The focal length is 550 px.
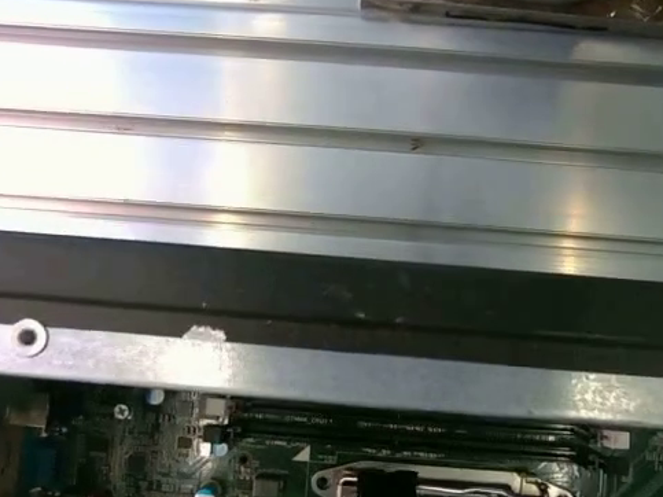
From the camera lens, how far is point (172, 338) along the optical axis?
0.229 feet

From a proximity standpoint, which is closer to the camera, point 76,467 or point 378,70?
point 76,467

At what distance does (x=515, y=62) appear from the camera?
0.250m

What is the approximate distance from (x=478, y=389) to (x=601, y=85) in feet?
0.742

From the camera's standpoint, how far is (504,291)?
0.067 m

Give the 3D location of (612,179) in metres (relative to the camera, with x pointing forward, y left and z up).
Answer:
(0.243, -0.127, 0.031)

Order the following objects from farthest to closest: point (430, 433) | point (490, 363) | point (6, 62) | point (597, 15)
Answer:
point (6, 62) > point (597, 15) > point (430, 433) > point (490, 363)

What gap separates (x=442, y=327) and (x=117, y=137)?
22.8 cm

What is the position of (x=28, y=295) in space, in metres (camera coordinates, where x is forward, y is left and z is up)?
(0.071, 0.039, -0.006)

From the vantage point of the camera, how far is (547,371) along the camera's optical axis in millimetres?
67

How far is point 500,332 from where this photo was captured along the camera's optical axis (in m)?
0.067

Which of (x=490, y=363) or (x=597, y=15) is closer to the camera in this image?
(x=490, y=363)

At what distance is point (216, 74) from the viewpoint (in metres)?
0.258

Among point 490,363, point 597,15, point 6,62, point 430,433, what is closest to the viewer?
point 490,363

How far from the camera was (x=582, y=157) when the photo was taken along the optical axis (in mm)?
245

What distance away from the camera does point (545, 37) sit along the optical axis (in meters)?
0.250

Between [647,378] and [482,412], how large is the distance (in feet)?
0.070

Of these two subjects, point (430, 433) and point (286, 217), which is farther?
point (286, 217)

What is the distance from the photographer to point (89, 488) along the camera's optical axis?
21.2 centimetres

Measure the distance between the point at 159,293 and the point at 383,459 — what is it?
0.532 feet

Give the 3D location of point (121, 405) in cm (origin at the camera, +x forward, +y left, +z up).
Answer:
(21.4, 8.3, -6.2)

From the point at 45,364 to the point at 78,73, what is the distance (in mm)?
228
